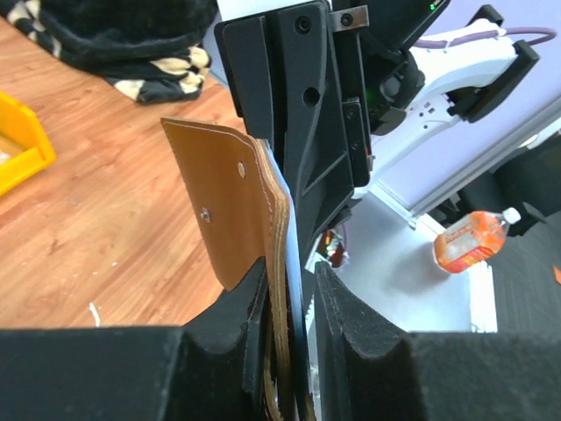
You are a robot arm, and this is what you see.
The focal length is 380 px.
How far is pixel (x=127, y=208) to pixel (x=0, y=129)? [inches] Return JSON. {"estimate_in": 7.0}
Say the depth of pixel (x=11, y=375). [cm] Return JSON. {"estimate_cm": 3.3}
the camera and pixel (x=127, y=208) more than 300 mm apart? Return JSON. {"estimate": true}
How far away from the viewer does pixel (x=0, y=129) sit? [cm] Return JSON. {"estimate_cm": 49.2}
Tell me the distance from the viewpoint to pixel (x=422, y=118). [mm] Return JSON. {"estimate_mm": 515}
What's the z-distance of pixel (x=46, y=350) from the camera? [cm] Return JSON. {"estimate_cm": 3.4}
